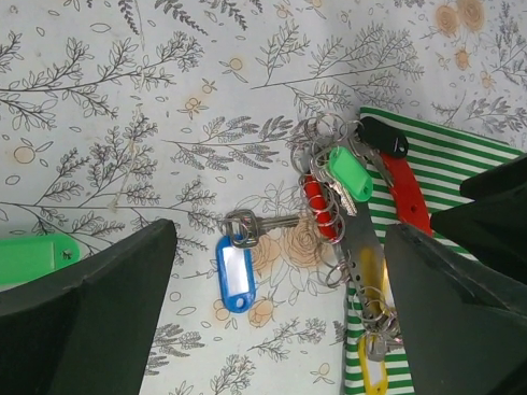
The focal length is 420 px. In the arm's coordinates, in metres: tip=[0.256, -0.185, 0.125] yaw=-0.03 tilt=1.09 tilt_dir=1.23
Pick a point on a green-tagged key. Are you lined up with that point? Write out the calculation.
Green-tagged key: pixel (344, 167)
Going straight down, the gripper lands at: (181, 232)
Offset right in the picture ≈ 0.107 m
Offset up in the picture ≈ 0.045 m
Picture right, in the arm's axes = (cos(yaw), sin(yaw)) = (cos(-0.03), sin(-0.03)) = (1.000, -0.030)
Picture up, in the arm's axes = (-sin(yaw), cos(yaw)) = (0.030, 1.000)
Move = offset right × picture right + offset up × picture up = 0.107 × (1.000, -0.030) + 0.045 × (0.030, 1.000) = (0.108, 0.042) m
Goal = tip + move = (0.256, -0.185) + (0.108, 0.042) = (0.364, -0.143) m
Length of the move = √(0.108² + 0.042²) = 0.116 m
Lined up (within 0.02 m)? 0.116 ≥ 0.02, so no
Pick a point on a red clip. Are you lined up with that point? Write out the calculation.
Red clip: pixel (411, 208)
Going straight down, the gripper lands at: (181, 232)
Offset right in the picture ≈ 0.178 m
Offset up in the picture ≈ 0.019 m
Picture right, in the arm's axes = (cos(yaw), sin(yaw)) = (cos(-0.03), sin(-0.03)) = (1.000, -0.030)
Picture up, in the arm's axes = (-sin(yaw), cos(yaw)) = (0.030, 1.000)
Move = offset right × picture right + offset up × picture up = 0.178 × (1.000, -0.030) + 0.019 × (0.030, 1.000) = (0.179, 0.014) m
Goal = tip + move = (0.256, -0.185) + (0.179, 0.014) = (0.435, -0.171) m
Length of the move = √(0.179² + 0.014²) = 0.180 m
Lined up (within 0.02 m)? 0.180 ≥ 0.02, so no
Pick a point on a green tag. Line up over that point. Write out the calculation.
Green tag: pixel (19, 259)
Going straight down, the gripper lands at: (181, 232)
Offset right in the picture ≈ -0.081 m
Offset up in the picture ≈ -0.014 m
Picture right, in the arm's axes = (cos(yaw), sin(yaw)) = (cos(-0.03), sin(-0.03)) = (1.000, -0.030)
Picture up, in the arm's axes = (-sin(yaw), cos(yaw)) = (0.030, 1.000)
Move = offset right × picture right + offset up × picture up = -0.081 × (1.000, -0.030) + (-0.014) × (0.030, 1.000) = (-0.081, -0.012) m
Goal = tip + move = (0.256, -0.185) + (-0.081, -0.012) = (0.175, -0.197) m
Length of the move = √((-0.081)² + (-0.012)²) = 0.082 m
Lined up to begin with (within 0.02 m)? 0.082 ≥ 0.02, so no
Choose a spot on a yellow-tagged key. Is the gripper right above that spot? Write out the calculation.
Yellow-tagged key: pixel (375, 380)
Going straight down, the gripper lands at: (181, 232)
Offset right in the picture ≈ 0.141 m
Offset up in the picture ≈ -0.105 m
Picture right, in the arm's axes = (cos(yaw), sin(yaw)) = (cos(-0.03), sin(-0.03)) = (1.000, -0.030)
Picture up, in the arm's axes = (-sin(yaw), cos(yaw)) = (0.030, 1.000)
Move = offset right × picture right + offset up × picture up = 0.141 × (1.000, -0.030) + (-0.105) × (0.030, 1.000) = (0.138, -0.109) m
Goal = tip + move = (0.256, -0.185) + (0.138, -0.109) = (0.394, -0.294) m
Length of the move = √(0.138² + (-0.109)²) = 0.176 m
Lined up (within 0.02 m)? 0.176 ≥ 0.02, so no
